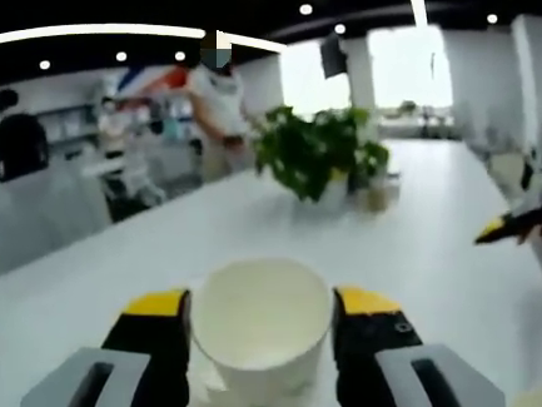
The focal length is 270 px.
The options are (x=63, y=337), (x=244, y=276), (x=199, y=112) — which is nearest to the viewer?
(x=244, y=276)

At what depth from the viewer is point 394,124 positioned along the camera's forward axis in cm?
296.9

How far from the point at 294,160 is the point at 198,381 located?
538 mm

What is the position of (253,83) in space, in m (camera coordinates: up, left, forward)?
(2.952, 0.407, 6.107)

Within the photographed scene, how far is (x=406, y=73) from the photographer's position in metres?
4.247

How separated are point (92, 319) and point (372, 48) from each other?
5.728 meters

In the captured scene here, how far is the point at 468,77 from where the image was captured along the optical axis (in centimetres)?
355.7

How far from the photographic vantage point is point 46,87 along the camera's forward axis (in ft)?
10.013

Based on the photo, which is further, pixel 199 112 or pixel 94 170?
pixel 94 170

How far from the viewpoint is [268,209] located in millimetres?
837

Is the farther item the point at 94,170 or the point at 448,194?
the point at 94,170

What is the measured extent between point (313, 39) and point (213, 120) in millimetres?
4815

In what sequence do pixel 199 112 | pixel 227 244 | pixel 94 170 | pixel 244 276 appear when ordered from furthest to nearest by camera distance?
pixel 94 170 > pixel 199 112 > pixel 227 244 > pixel 244 276

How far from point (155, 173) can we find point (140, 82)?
3383 mm

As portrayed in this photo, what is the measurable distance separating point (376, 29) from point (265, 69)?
2.787 meters

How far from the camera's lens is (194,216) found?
2.819 ft

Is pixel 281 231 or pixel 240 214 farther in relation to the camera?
pixel 240 214

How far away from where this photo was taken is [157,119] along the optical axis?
13.762ft

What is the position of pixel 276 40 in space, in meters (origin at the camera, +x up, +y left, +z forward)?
(3.581, -0.161, 5.128)

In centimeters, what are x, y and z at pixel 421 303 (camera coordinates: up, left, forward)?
(-16.5, -24.1, 35.9)

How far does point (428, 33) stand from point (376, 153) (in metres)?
5.093

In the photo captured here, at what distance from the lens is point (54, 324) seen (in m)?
0.349

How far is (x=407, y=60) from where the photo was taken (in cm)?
413.6
